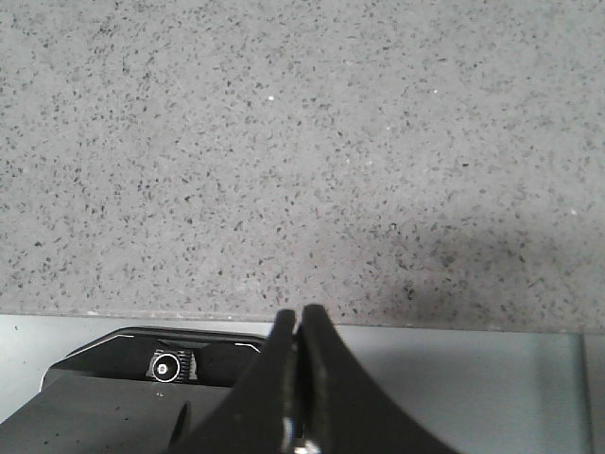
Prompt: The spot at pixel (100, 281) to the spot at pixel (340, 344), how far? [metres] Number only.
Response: 0.156

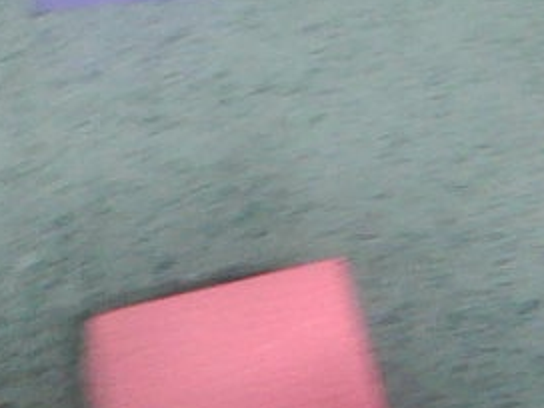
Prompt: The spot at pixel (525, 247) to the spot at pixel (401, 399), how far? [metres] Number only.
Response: 0.066

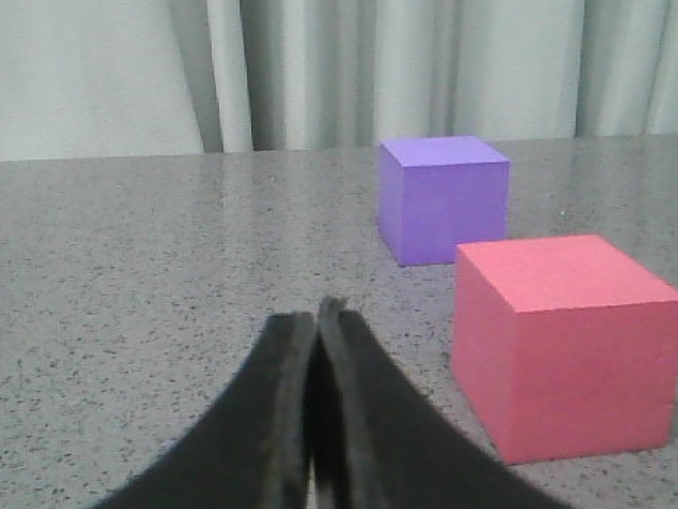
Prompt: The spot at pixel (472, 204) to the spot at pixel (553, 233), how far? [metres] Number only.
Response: 0.083

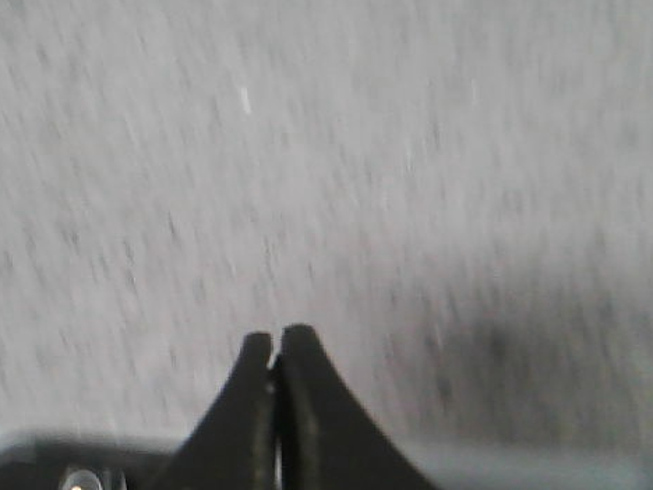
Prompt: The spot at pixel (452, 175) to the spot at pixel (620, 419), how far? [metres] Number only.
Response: 0.089

